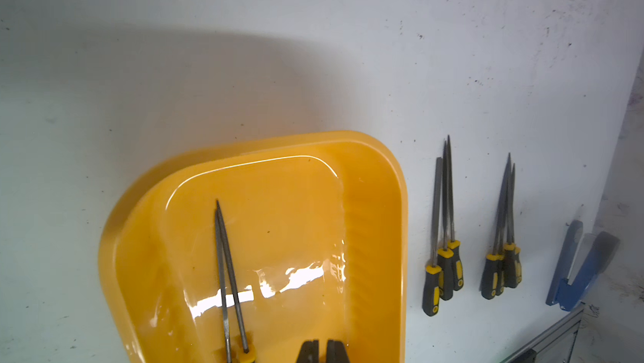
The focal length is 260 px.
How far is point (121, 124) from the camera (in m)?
0.148
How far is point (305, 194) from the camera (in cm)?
20.7
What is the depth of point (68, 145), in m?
0.140
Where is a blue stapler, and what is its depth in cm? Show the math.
Pixel: (573, 276)
Endpoints: (562, 309), (594, 235)
Size in pixels = sqrt((594 - 562)^2 + (309 - 235)^2) = 81 px
Real size: about 13.9 cm
Depth = focal length * real size / size in pixels = 260 * 13.9 / 81 = 44.6 cm
